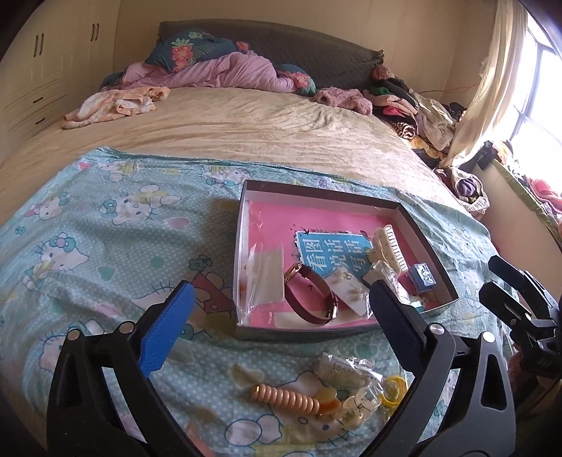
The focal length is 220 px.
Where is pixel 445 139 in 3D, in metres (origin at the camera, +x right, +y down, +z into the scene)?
(1.319, -0.681, 1.260)

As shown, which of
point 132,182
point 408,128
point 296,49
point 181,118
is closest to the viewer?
point 132,182

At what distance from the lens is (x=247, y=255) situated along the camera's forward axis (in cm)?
26.3

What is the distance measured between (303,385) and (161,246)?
22.5 cm

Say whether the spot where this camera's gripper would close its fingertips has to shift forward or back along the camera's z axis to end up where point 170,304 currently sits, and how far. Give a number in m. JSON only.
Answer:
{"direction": "back", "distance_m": 0.048}

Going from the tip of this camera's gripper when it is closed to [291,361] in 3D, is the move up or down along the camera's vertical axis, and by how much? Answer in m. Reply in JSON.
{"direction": "down", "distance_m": 0.096}

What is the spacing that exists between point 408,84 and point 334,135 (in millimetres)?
1942

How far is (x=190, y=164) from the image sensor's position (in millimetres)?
392

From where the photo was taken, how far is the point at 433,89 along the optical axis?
64.89 inches

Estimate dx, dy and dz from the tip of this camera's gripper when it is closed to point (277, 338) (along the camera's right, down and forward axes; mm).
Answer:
(-3, 68, 45)

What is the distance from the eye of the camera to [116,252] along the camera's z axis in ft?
0.716

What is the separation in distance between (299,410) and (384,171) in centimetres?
64.2

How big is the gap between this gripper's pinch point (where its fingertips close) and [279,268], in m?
0.093

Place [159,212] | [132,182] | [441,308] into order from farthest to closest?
[132,182], [159,212], [441,308]

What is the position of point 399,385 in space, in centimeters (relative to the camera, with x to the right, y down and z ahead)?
(13.2, 17.8, 16.2)

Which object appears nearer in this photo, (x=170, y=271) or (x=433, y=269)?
(x=170, y=271)

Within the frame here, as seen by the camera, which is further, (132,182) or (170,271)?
(132,182)

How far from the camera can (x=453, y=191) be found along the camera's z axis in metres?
1.197

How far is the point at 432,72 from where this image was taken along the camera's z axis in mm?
1543

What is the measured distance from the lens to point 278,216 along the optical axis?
328 millimetres

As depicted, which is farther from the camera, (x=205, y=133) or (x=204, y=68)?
(x=204, y=68)

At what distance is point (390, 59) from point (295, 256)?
2.468 metres

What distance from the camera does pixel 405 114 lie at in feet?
4.305

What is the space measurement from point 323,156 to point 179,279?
0.468 metres

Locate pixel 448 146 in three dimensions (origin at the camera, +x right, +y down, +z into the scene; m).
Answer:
(1.380, -0.636, 1.296)

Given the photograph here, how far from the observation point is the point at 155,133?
1.589ft

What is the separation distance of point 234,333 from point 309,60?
2.039 metres
